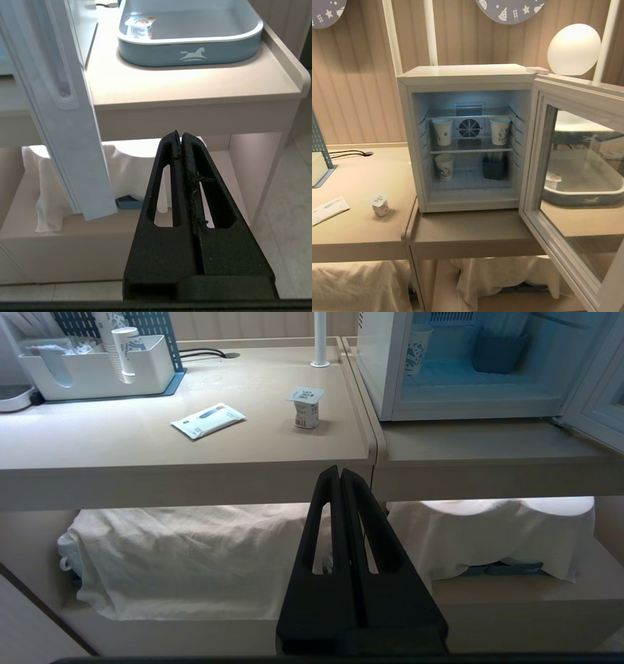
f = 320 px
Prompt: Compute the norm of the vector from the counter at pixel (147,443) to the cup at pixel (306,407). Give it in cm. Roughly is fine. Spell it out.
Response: Thirty-one centimetres

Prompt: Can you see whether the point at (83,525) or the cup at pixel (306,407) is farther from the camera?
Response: The point at (83,525)

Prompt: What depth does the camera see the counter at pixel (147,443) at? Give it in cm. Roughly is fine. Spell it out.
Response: Fifty-nine centimetres

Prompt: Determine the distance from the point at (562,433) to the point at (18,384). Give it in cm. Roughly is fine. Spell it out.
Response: One hundred twenty-one centimetres

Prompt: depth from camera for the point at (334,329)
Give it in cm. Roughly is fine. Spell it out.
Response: One hundred five centimetres

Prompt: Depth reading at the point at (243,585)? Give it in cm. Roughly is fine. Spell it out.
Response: Eighty-eight centimetres

